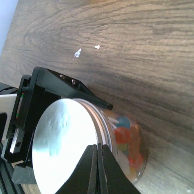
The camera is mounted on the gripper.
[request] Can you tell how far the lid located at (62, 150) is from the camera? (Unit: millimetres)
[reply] The depth is 120 millimetres.
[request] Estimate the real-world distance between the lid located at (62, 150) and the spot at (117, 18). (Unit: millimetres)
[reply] Close to 174 millimetres.
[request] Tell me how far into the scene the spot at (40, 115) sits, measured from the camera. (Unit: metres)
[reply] Roughly 0.181 metres.
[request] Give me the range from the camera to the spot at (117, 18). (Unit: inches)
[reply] Around 8.1 inches.
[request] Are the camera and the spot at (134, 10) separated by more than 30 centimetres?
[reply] No
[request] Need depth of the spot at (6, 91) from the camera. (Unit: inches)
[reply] Depth: 8.3 inches.
